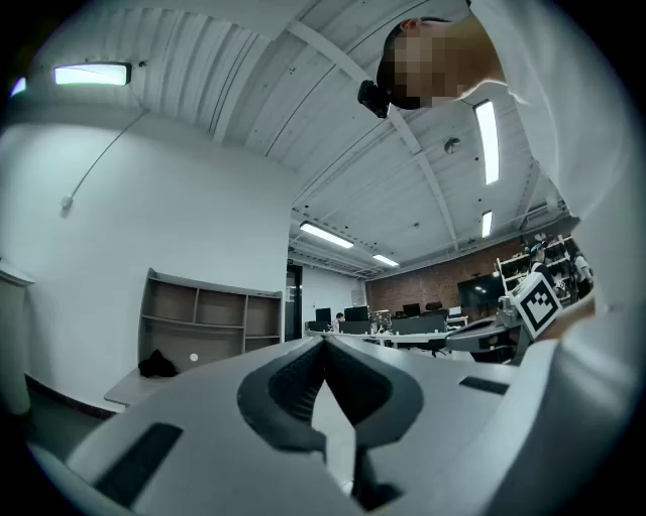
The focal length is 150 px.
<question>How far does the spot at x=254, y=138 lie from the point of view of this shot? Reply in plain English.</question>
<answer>The spot at x=254, y=138 sits about 1.40 metres away.</answer>
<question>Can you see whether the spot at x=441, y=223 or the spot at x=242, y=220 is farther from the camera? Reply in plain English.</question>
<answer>It would be the spot at x=441, y=223.</answer>
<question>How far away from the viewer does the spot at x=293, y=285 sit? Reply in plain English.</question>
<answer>Depth: 4.57 metres.</answer>
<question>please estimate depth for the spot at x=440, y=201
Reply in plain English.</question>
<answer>The camera is 2.13 metres from the spot at x=440, y=201.</answer>
